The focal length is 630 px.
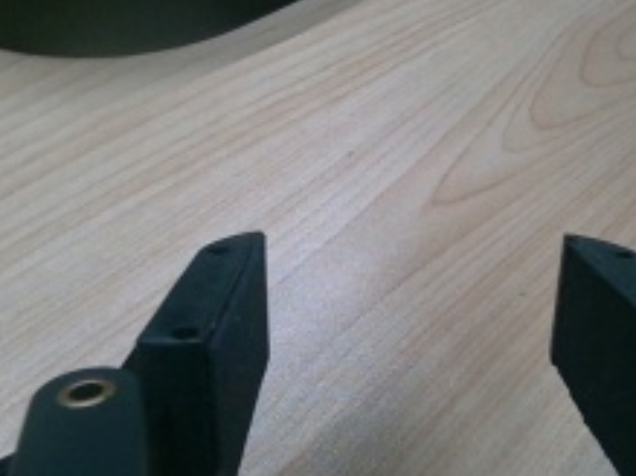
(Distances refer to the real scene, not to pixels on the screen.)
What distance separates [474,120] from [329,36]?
57 mm

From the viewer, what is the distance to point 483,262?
152 mm

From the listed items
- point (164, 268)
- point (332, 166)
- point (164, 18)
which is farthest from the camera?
point (164, 18)

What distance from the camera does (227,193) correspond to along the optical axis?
16.3 cm

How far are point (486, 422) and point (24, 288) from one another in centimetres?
10.5

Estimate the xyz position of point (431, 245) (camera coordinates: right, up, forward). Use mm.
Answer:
(28, -2, 155)

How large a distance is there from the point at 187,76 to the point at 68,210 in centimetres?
5.7

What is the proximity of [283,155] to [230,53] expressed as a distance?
0.155 ft

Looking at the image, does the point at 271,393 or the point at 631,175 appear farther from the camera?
the point at 631,175

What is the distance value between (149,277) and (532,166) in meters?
0.105

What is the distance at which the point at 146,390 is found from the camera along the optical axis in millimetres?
70

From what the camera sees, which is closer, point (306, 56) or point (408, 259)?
point (408, 259)

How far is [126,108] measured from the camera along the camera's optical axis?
18.1 centimetres

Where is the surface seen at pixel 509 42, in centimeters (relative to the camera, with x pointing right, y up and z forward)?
(6.4, 6.6, 20.8)

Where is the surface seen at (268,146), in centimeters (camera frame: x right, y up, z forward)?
(-1.3, 2.5, 17.4)

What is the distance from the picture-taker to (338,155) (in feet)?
0.566

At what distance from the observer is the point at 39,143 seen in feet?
0.566

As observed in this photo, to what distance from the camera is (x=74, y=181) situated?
6.48 inches

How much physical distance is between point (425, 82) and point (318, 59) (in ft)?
0.113

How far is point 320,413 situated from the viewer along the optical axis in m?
0.128

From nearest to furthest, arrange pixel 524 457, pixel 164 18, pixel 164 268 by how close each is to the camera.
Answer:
pixel 524 457 → pixel 164 268 → pixel 164 18

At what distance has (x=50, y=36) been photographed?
188mm
